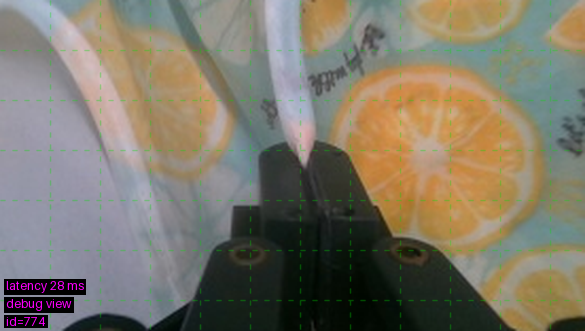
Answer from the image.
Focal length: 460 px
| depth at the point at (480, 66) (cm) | 12.8 |
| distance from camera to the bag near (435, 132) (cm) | 12.1 |
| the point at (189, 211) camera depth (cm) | 12.5 |
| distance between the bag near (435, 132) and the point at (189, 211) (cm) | 6.8 |
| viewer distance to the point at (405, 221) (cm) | 11.5 |
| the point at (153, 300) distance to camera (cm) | 11.5 |
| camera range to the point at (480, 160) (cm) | 11.9 |
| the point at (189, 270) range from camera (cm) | 11.8 |
